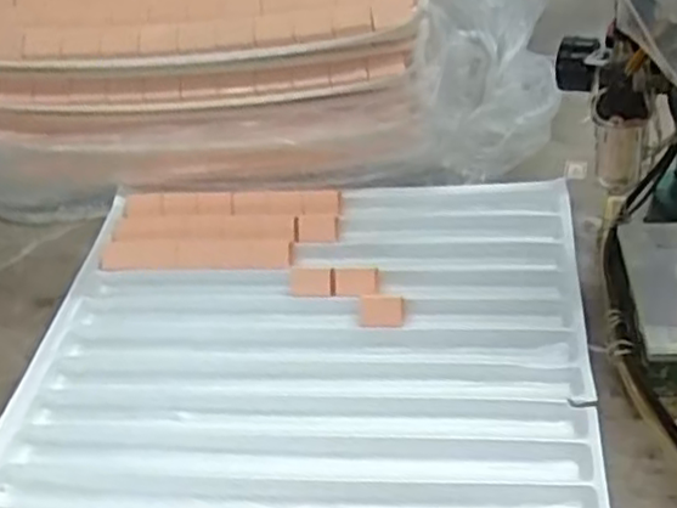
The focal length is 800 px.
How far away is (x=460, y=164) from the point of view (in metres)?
0.702

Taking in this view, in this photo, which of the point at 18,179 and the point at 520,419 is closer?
the point at 520,419

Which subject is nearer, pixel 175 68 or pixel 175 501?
pixel 175 501

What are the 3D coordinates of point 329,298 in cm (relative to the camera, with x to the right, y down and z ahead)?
(-0.6, 3.3, 61.1)

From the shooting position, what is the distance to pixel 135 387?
0.587 meters

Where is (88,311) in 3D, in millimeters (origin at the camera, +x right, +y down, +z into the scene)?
(-190, 43, 637)

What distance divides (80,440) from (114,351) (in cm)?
7.5

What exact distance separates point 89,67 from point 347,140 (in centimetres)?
21.1

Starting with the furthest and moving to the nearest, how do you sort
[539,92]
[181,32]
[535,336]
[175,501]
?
[539,92], [181,32], [535,336], [175,501]

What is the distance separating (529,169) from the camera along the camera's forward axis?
70.3cm

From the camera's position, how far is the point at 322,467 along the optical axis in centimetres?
51.8

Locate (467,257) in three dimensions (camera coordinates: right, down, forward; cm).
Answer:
(10.2, 0.2, 62.8)

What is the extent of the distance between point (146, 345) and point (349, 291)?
15.5 centimetres

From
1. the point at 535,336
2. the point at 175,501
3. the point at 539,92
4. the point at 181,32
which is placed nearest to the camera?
the point at 175,501

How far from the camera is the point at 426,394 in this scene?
547mm

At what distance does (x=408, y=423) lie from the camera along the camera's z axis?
0.532 m

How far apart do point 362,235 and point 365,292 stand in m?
0.069

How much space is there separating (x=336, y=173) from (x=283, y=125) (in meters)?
0.065

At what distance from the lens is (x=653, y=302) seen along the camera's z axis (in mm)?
526

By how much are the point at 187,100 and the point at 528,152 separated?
0.975 ft

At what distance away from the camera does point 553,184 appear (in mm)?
647

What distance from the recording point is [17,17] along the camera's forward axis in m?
0.655

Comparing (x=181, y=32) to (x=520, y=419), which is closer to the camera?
(x=520, y=419)
